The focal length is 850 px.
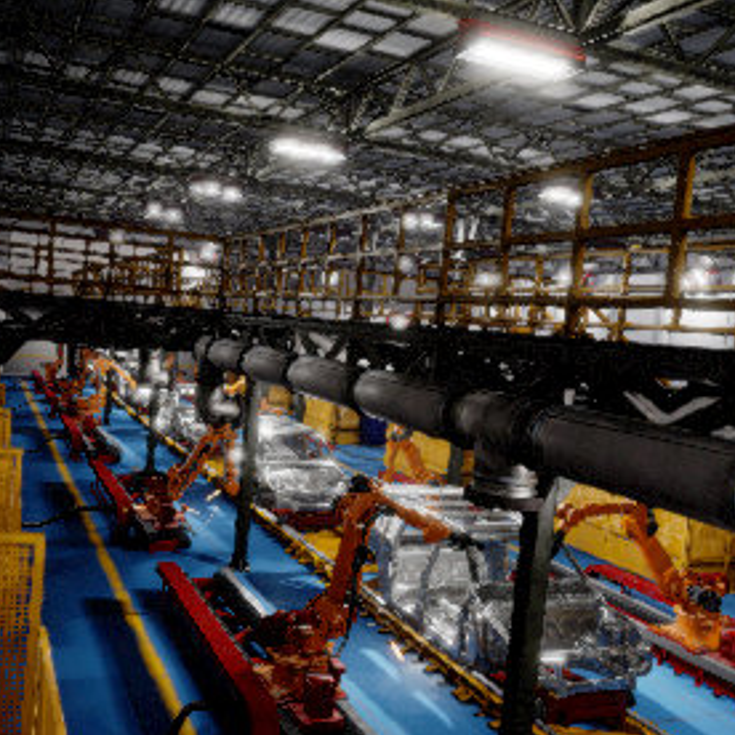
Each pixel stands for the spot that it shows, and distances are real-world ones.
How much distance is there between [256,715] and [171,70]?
47.5ft

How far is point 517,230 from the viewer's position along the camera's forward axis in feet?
125

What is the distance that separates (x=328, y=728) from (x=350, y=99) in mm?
13644

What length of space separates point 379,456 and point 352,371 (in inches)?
746

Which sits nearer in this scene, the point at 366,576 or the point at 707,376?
the point at 707,376

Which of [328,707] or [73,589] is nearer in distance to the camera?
[328,707]

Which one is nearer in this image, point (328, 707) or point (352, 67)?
point (328, 707)

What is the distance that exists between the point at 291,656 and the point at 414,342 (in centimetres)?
339

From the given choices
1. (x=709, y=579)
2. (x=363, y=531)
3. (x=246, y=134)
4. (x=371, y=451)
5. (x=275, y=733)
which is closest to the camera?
(x=275, y=733)

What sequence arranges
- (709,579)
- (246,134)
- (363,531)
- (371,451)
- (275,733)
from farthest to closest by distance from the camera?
(371,451), (246,134), (709,579), (363,531), (275,733)

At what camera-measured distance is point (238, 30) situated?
15179 mm

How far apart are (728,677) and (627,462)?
6.93 metres

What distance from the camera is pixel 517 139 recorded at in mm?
21765

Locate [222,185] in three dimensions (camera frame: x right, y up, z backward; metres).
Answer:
(-4.23, 5.24, -24.52)

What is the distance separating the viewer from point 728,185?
22.8 meters

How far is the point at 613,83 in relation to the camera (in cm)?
1646

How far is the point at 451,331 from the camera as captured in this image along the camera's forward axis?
26.3 feet

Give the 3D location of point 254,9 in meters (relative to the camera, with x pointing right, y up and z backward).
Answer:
(-1.90, 5.91, -14.14)

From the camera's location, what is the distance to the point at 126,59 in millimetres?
17620

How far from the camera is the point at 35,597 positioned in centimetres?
673

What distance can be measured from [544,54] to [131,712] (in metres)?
9.03

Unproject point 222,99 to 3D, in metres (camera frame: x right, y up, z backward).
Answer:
(-3.49, 6.35, -20.25)

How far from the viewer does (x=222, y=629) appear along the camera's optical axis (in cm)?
947
